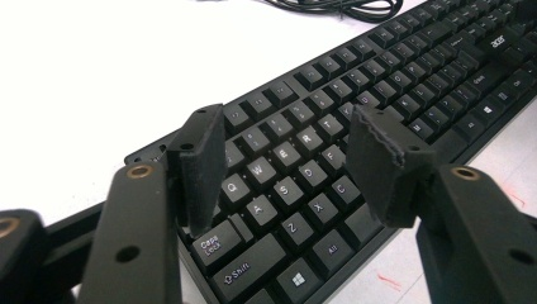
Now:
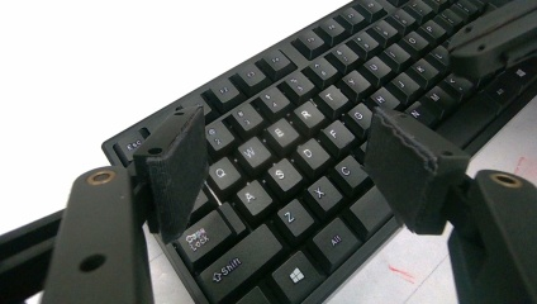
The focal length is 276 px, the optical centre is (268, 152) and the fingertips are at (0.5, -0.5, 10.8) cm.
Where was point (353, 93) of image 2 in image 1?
[348, 121]
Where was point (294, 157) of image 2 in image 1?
[296, 176]
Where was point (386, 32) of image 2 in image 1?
[376, 70]
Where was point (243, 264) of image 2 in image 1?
[252, 268]
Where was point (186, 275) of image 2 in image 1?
[200, 278]
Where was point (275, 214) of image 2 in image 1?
[279, 225]
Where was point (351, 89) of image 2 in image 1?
[346, 118]
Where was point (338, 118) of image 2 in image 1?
[334, 143]
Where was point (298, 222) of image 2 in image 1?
[299, 232]
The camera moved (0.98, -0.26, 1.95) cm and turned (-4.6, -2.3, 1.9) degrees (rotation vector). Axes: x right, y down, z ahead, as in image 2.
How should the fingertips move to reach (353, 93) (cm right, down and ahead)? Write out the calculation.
Match in image 1: (348, 121)
Lens distortion: small
Corrected for the turn = (348, 121) rotated by (4.6, 2.3, -1.9) degrees = (360, 95)
Shift in x = 360 - 353 = 7 px, too small to triangulate
Depth ≈ 15.9 cm
Right of the camera = (x - centre x) × depth / focal length = (353 - 268) × 15.9 / 276 = 4.9 cm
Down from the camera = (y - centre y) × depth / focal length = (93 - 152) × 15.9 / 276 = -3.4 cm
From the fingertips = (right, down, depth) - fingertips = (4.9, -3.4, 15.9) - (0.5, -0.5, 10.8) = (4.4, -2.9, 5.1) cm
Between the fingers? no
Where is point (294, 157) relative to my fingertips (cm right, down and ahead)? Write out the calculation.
Match in image 1: (296, 176)
Lens distortion: small
Corrected for the turn = (296, 176) rotated by (4.6, 2.3, -1.9) degrees = (308, 153)
Shift in x = 308 - 294 = 14 px
Pixels from centre = 308 - 268 = 40 px
Depth = (focal length × move right - pixels from centre × move ahead) / shift = (276 × 0.98 - 40 × 1.95) / 14 = (270.48 - 78) / 14 = 192.48 / 14 = 13.7 cm
Right of the camera = (x - centre x) × depth / focal length = (294 - 268) × 13.7 / 276 = 1.3 cm
Down from the camera = (y - centre y) × depth / focal length = (157 - 152) × 13.7 / 276 = 0.2 cm
From the fingertips = (right, down, depth) - fingertips = (1.3, 0.2, 13.7) - (0.5, -0.5, 10.8) = (0.8, 0.7, 2.9) cm
Between the fingers? no
